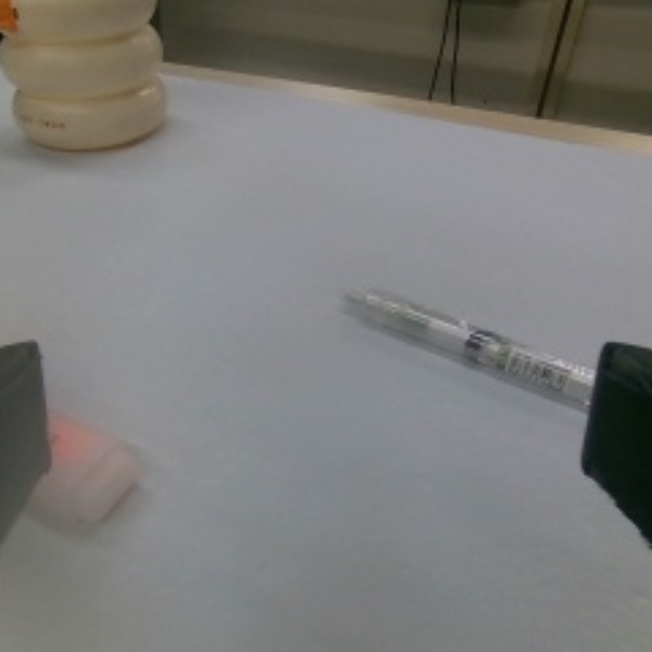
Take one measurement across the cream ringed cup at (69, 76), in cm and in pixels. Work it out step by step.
Actual span ≈ 9.1 cm
Opposite edges: (6, 76), (158, 76)
Apparent span = 158 − 6 = 152 px
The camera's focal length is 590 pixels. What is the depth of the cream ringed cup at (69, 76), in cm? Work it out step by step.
Depth = focal length × actual span ÷ apparent span = 590 × 9.1 ÷ 152 = 35.3 cm
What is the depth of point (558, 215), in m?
0.297
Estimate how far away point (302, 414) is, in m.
0.194
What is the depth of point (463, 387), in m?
0.202
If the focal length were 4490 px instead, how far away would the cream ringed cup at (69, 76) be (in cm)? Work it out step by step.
Depth = focal length × actual span ÷ apparent span = 4490 × 9.1 ÷ 152 = 268.8 cm
